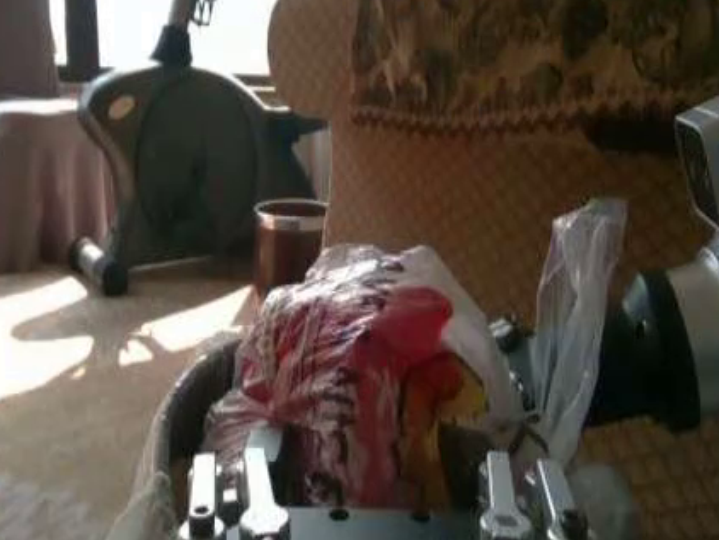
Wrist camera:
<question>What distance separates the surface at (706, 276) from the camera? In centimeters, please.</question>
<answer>30 cm from the camera.</answer>
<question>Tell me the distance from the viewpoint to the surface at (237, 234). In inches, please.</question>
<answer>Looks like 83 in.</answer>
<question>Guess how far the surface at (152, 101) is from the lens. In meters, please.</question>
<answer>The surface at (152, 101) sits about 1.88 m away.</answer>
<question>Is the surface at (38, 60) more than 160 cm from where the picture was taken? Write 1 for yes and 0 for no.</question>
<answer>1</answer>
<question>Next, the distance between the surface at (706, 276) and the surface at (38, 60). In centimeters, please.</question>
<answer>The distance is about 269 cm.</answer>
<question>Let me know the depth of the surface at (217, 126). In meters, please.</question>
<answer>Approximately 2.05 m.</answer>
